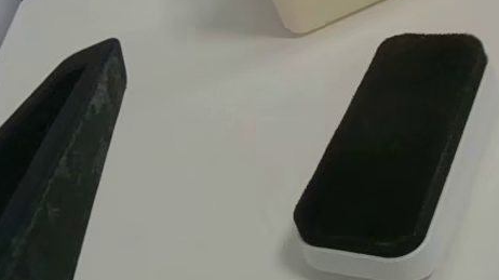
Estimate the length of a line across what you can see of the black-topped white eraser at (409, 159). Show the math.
Actual size: about 6.3 cm
Edge pixels: (339, 124), (468, 189)
Apparent size = sqrt((468 - 339)^2 + (189 - 124)^2) = 144 px
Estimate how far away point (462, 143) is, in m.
0.297
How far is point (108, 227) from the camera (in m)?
0.362
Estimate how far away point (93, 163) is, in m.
0.104
